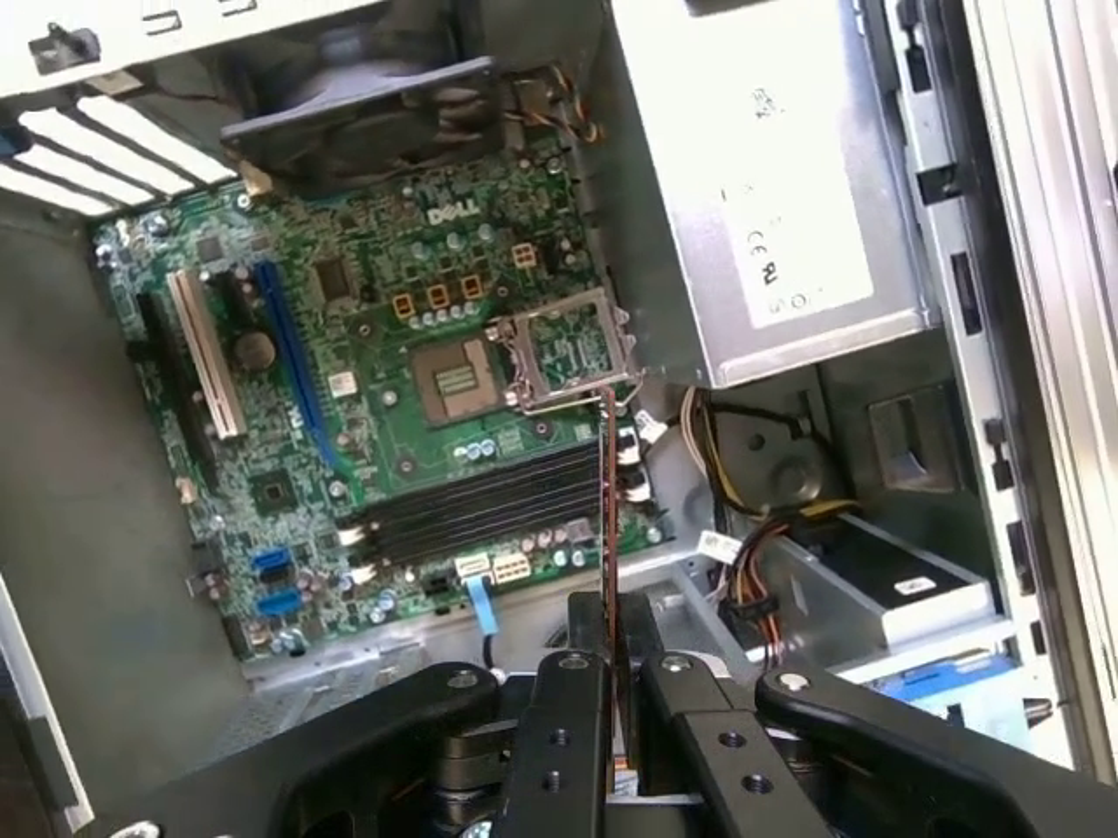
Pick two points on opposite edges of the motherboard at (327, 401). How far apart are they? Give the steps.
Physical span ≈ 25.0 cm
Endpoints: (166, 448), (624, 316)
Apparent span = √((624 - 166)² + (448 - 316)²) = 477 px
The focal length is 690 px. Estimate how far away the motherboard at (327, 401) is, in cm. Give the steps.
Depth = focal length · physical span / apparent span = 690 · 25.0 / 477 = 36.2 cm
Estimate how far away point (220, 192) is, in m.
0.35
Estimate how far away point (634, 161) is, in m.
0.25
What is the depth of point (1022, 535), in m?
0.23
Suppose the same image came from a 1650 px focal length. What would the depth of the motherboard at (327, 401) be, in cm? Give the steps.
Depth = focal length · physical span / apparent span = 1650 · 25.0 / 477 = 86.5 cm
